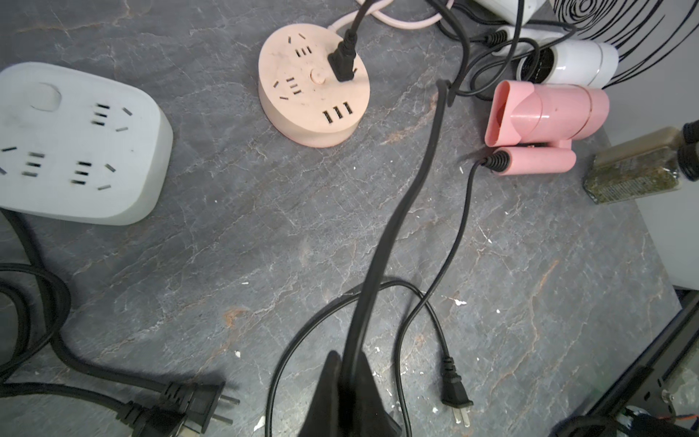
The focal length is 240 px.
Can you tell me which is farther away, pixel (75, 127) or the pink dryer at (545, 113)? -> The pink dryer at (545, 113)
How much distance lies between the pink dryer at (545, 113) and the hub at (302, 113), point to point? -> Roughly 28.4 cm
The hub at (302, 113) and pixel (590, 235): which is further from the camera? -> Pixel (590, 235)
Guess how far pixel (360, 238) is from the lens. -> Roughly 25.1 cm
